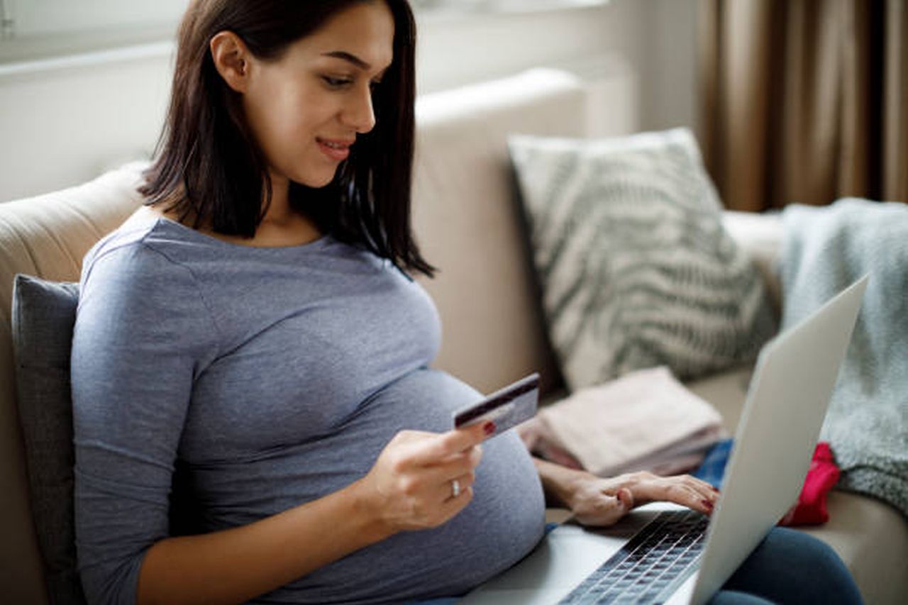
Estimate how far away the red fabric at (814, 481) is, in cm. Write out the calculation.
Opposite edges: (828, 443), (788, 526)
Actual size ≈ 12.8 cm
Size in pixels = √((828 - 788)² + (526 - 443)²) = 92 px
Focal length ≈ 1040 px
Depth = focal length × actual size / size in pixels = 1040 × 12.8 / 92 = 144.7 cm
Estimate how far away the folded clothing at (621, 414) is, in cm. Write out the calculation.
Opposite edges: (518, 428), (723, 424)
Actual size ≈ 32.0 cm
Size in pixels = √((723 - 518)² + (428 - 424)²) = 205 px
Depth = focal length × actual size / size in pixels = 1040 × 32.0 / 205 = 162.3 cm
